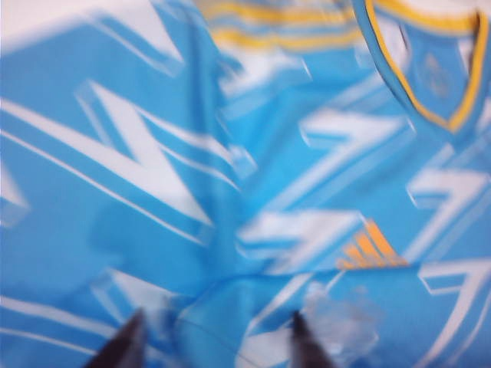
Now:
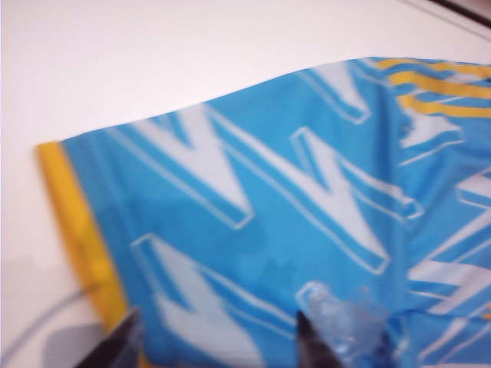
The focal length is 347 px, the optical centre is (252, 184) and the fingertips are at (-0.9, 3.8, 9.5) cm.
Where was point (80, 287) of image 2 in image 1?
out of view
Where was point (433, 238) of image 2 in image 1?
[271, 189]
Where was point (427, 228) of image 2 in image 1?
[263, 179]
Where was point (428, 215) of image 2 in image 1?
[263, 165]
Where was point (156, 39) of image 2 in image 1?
out of view
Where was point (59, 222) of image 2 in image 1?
out of view
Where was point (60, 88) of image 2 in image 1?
out of view
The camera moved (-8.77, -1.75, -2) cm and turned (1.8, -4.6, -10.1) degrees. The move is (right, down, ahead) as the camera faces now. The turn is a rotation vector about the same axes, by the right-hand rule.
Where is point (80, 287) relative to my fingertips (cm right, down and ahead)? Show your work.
In image 1: out of view, so can't triangulate
Estimated depth ≈ 15.9 cm
Right of the camera = (x - centre x) × depth / focal length = (80 - 252) × 15.9 / 347 = -7.9 cm
Down from the camera = (y - centre y) × depth / focal length = (287 - 184) × 15.9 / 347 = 4.7 cm
Offset = (right, down, depth) - fingertips = (-7.9, 4.7, 15.9) - (-0.9, 3.8, 9.5) = (-7.0, 0.9, 6.4) cm
Is that point where the fingertips would close? no
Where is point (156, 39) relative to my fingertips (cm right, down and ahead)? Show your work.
In image 1: out of view, so can't triangulate
Estimated depth ≈ 20.9 cm
Right of the camera = (x - centre x) × depth / focal length = (156 - 252) × 20.9 / 347 = -5.8 cm
Down from the camera = (y - centre y) × depth / focal length = (39 - 184) × 20.9 / 347 = -8.7 cm
Offset = (right, down, depth) - fingertips = (-5.8, -8.7, 20.9) - (-0.9, 3.8, 9.5) = (-4.9, -12.5, 11.4) cm
Is that point where the fingertips would close? no
